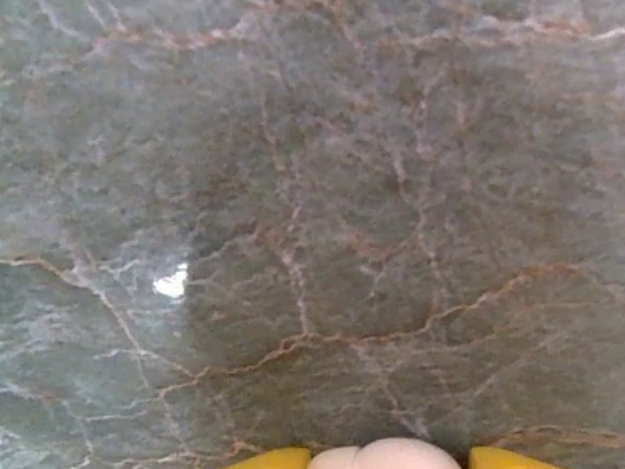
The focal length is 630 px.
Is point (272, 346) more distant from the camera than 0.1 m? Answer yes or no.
No.
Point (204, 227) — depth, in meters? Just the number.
0.077
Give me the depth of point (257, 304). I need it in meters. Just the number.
0.081
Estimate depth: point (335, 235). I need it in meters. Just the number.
0.075
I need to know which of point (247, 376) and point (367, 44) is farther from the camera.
point (247, 376)
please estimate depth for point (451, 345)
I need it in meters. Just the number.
0.080
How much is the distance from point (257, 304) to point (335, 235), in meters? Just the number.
0.014
